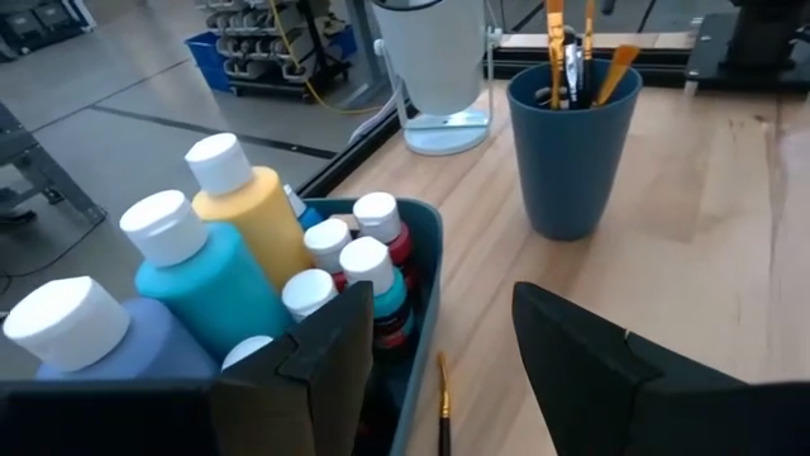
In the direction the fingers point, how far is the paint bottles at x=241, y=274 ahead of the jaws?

approx. 0.076 m

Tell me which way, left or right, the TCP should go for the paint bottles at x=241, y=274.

left

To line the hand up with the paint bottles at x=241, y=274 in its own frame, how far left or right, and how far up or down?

left: 0.089 m, down: 0.029 m

